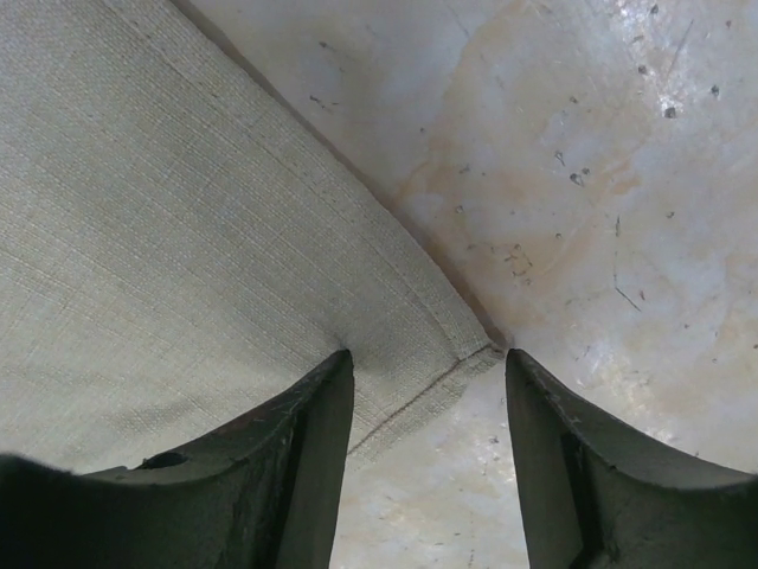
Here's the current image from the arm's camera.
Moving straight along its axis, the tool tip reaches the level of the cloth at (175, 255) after 0.011 m.
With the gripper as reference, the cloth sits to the left.
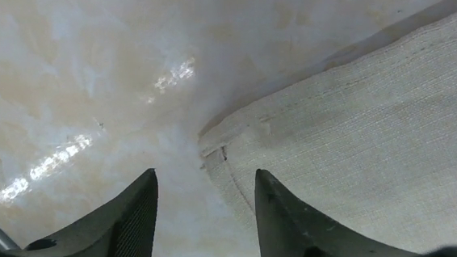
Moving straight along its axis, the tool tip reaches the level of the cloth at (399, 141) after 0.016 m.
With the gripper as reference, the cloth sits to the right.
